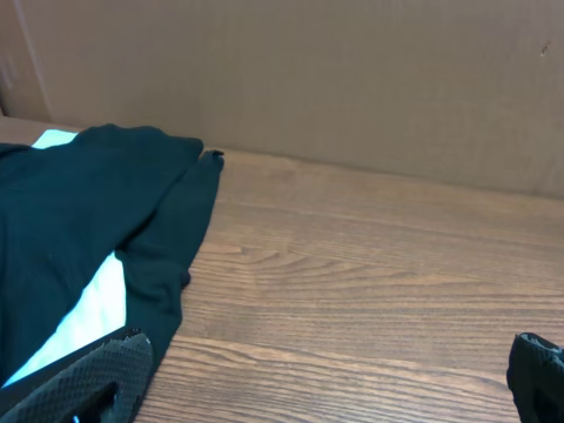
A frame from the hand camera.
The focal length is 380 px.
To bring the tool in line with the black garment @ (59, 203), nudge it left.
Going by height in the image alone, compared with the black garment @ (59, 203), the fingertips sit lower.
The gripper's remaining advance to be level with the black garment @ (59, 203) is 25 centimeters.
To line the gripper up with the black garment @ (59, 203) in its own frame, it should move 26 centimeters to the left and 8 centimeters down.
